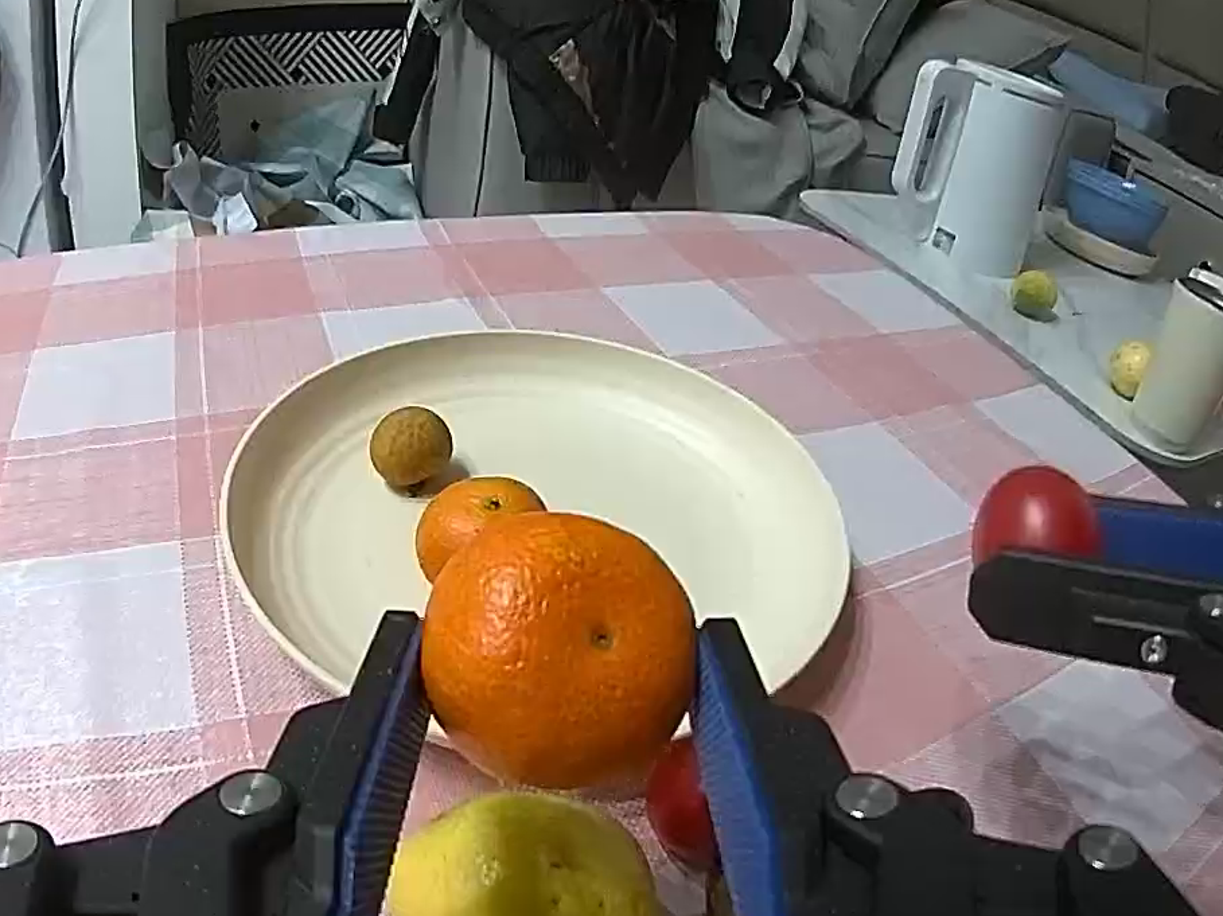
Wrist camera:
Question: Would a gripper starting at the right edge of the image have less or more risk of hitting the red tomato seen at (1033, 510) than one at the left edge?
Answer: More.

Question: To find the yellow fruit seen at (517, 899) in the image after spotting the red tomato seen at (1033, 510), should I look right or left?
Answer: Left.

